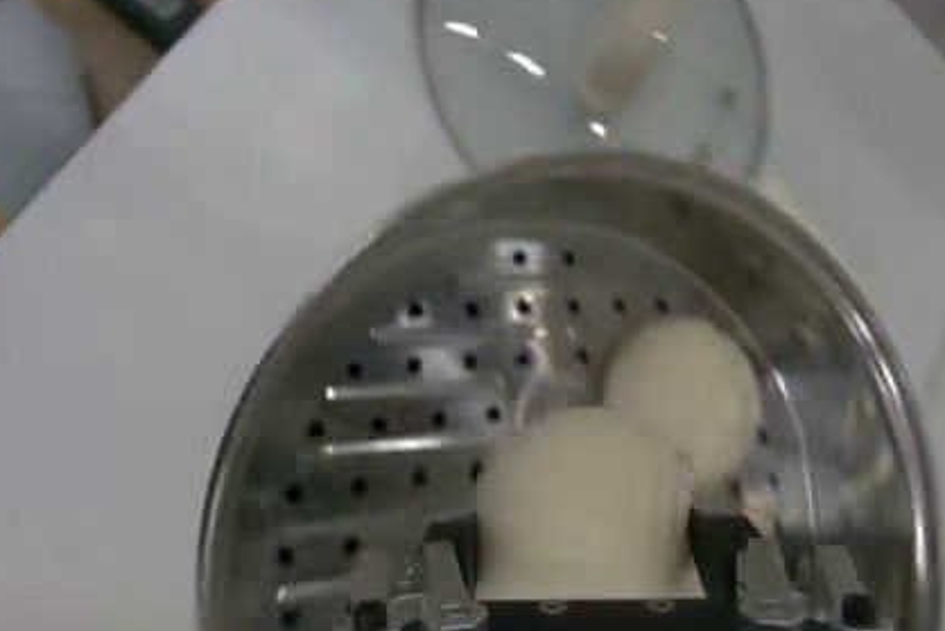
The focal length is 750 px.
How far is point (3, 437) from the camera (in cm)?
37.3
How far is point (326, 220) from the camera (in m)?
0.45
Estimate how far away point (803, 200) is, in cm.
60.7
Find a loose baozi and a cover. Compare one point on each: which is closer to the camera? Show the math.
Loose baozi: at (683, 387), depth ≈ 31.8 cm
Cover: at (591, 44), depth ≈ 54.3 cm
Depths: 31.8 < 54.3
Closer to the camera: loose baozi
